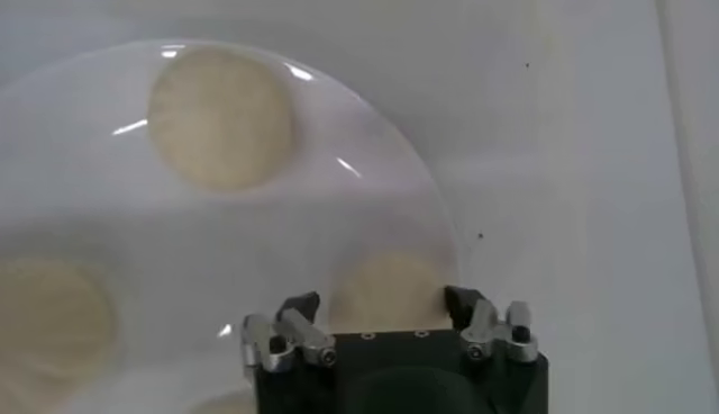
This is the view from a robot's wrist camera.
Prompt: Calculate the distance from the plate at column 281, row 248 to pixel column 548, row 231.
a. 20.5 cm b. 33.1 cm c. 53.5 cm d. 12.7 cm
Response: a.

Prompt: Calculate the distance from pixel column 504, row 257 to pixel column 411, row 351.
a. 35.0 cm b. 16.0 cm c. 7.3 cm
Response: b.

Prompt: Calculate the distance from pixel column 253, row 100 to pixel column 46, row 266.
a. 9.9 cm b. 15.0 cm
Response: b.

